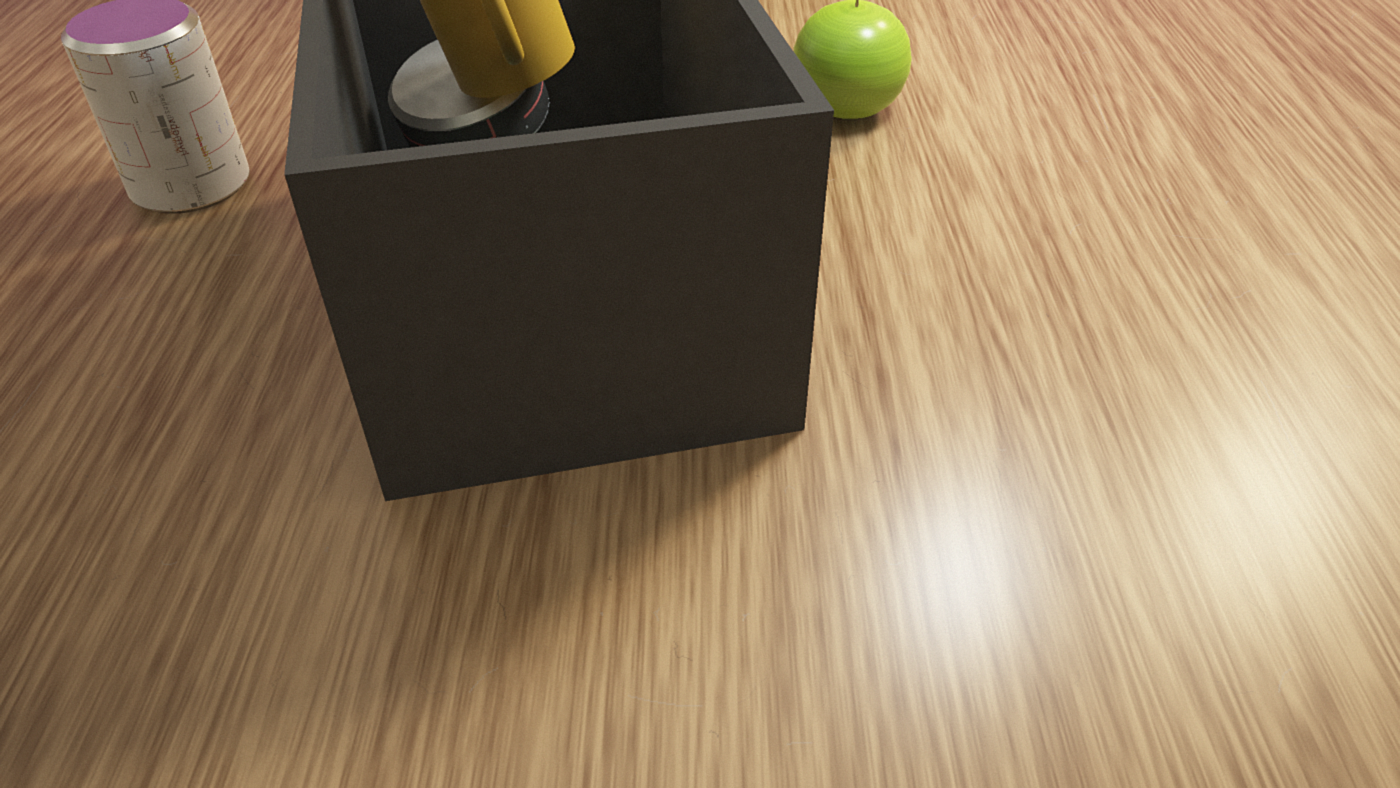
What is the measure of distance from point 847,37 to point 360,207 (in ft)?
1.356

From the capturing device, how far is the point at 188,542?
461 mm

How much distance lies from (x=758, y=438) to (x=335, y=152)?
229mm

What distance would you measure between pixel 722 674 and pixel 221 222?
1.446 feet

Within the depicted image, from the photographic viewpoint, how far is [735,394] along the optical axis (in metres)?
0.484

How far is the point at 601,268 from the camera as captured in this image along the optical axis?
42.0 cm

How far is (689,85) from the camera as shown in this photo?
1.993 ft

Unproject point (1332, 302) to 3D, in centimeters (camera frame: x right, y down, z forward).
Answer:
(35.3, -5.1, 58.5)

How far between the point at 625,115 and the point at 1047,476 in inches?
14.69

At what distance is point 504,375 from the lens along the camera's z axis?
445mm

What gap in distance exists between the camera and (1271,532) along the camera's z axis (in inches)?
18.26

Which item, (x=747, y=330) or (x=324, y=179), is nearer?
(x=324, y=179)

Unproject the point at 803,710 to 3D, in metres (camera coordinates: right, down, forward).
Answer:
(0.039, 0.121, 0.400)

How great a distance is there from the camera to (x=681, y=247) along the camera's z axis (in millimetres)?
422

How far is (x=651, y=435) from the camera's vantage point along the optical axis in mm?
490

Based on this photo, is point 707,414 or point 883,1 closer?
point 707,414
